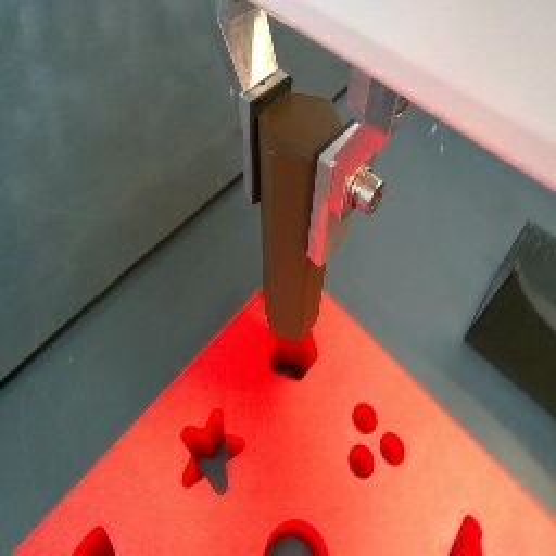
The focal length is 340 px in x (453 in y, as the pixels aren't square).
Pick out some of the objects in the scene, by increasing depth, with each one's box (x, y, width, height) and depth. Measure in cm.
red board with holes: [17, 295, 539, 261]; 20.2 cm
black block: [467, 224, 89, 193]; 25.3 cm

